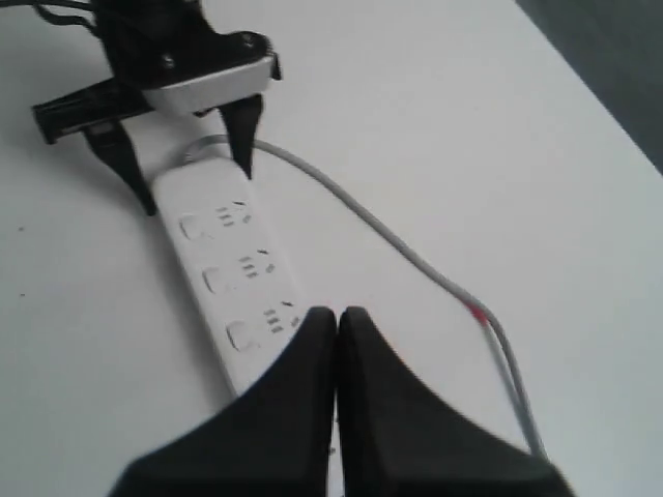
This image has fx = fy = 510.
Which is the far one, pixel (19, 208) or pixel (190, 447)?
pixel (19, 208)
Kindly provide the distance between pixel (309, 259) and pixel (19, 208).
21.8cm
Is the distance from the camera to pixel (568, 105) smaller than the distance from the camera to pixel (488, 351)? Reply YES or NO.
NO
Find the distance between pixel (133, 407) and the camera.
34.1cm
